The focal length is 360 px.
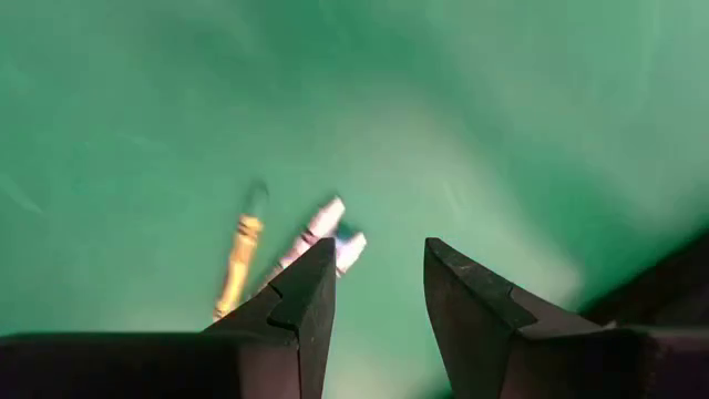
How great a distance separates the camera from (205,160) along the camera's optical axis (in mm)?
155

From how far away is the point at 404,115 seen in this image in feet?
0.504

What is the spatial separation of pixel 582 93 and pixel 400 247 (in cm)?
11.0

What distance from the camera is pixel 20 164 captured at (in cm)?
14.8

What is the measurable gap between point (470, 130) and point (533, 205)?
6.0cm

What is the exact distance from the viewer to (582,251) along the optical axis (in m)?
0.207

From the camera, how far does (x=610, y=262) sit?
0.215m

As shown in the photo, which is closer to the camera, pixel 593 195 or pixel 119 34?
pixel 119 34

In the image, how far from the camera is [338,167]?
6.43 inches

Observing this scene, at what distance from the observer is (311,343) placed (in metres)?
0.068

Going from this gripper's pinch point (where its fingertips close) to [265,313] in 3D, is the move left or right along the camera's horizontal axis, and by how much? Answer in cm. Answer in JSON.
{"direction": "left", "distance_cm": 2.6}

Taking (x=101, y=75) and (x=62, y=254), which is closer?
(x=101, y=75)

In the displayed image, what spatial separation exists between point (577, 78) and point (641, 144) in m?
0.055

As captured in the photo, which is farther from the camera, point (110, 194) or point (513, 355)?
point (110, 194)

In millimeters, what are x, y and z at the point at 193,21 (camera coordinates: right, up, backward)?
(-57, 62, -127)

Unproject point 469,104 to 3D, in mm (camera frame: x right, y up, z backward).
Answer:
(49, 40, -154)

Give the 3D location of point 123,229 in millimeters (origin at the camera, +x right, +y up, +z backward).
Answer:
(-109, -15, -170)

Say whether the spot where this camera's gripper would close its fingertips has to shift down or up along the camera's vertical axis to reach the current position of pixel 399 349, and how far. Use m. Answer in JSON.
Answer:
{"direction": "down", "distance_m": 0.082}

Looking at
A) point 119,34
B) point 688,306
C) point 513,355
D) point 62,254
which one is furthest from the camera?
point 688,306

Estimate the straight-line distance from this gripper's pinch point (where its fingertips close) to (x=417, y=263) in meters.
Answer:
0.095

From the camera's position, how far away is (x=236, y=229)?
17.6cm

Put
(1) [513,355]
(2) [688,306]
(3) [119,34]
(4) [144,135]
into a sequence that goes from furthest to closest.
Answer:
(2) [688,306] → (4) [144,135] → (3) [119,34] → (1) [513,355]

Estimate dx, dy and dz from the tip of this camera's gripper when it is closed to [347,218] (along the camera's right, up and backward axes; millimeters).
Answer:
(-14, 8, -70)

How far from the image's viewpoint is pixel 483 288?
0.074 meters

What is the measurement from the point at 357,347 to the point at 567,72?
0.192m

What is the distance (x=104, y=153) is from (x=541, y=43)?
184mm

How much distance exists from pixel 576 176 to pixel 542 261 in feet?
0.182
